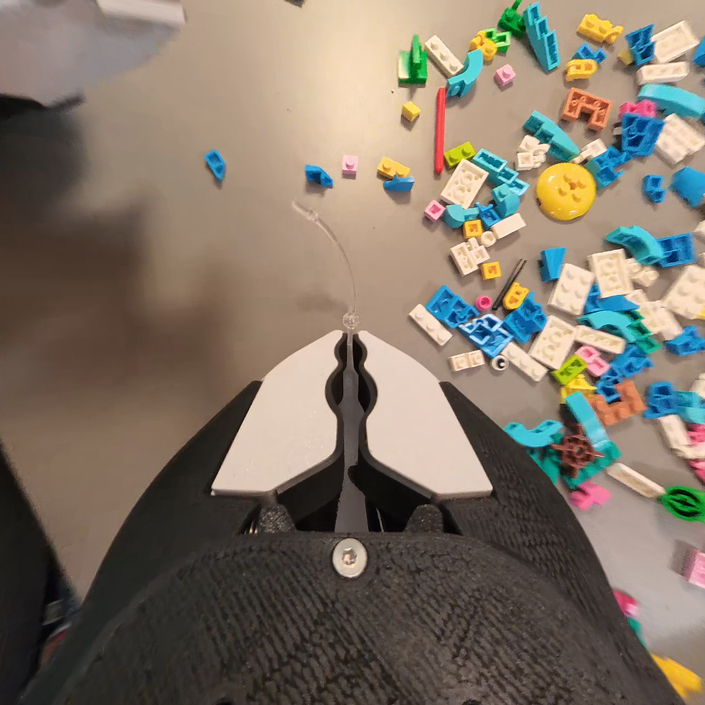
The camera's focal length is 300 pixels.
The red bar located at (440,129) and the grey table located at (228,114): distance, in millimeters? About 116 millimetres
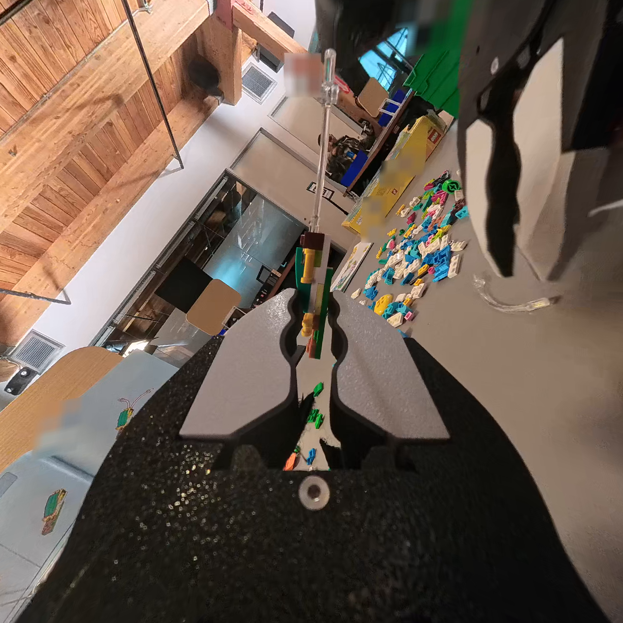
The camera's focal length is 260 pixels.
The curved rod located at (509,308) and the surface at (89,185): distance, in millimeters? About 4557 millimetres
